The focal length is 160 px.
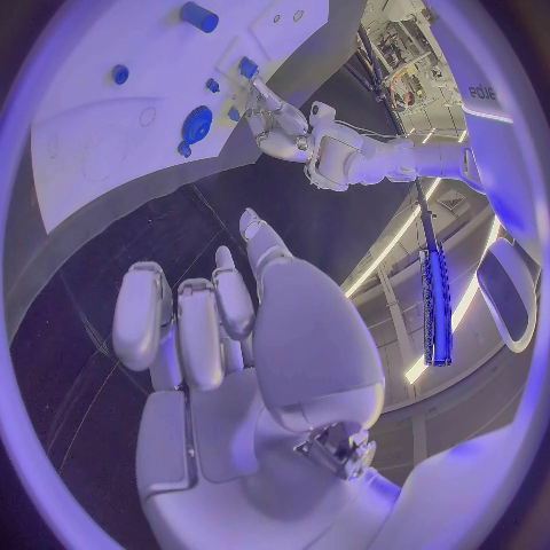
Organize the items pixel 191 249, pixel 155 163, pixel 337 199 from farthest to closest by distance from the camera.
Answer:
pixel 337 199
pixel 191 249
pixel 155 163

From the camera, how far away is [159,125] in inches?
5.67

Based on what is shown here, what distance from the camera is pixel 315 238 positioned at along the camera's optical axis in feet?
3.955

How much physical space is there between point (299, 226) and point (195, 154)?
3.128ft

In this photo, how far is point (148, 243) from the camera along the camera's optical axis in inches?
25.86

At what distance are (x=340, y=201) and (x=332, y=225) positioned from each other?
17.1 centimetres

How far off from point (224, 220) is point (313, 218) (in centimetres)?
66.7

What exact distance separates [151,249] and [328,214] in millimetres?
1213

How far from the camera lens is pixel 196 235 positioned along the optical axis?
2.896 ft

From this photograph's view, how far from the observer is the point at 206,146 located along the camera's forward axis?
0.968 ft

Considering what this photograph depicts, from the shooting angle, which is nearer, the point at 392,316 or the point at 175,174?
the point at 175,174

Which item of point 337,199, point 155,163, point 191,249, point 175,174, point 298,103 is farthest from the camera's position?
point 337,199

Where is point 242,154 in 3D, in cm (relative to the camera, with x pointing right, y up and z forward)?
(-10.5, 37.7, 53.0)

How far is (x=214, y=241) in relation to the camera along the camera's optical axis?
985mm

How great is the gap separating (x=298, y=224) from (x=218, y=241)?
59.4 centimetres

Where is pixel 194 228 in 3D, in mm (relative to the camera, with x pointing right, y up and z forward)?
(-464, 229, 876)

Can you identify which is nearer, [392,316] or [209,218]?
[209,218]

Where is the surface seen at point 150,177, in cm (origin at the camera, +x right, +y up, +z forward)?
(-21.2, 14.0, 20.7)

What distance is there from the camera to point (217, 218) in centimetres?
100.0

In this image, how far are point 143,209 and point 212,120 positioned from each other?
0.691 metres

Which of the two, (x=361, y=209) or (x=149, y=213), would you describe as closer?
(x=149, y=213)

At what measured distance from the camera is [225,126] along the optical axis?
289 mm

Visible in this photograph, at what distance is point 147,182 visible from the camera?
0.209 m
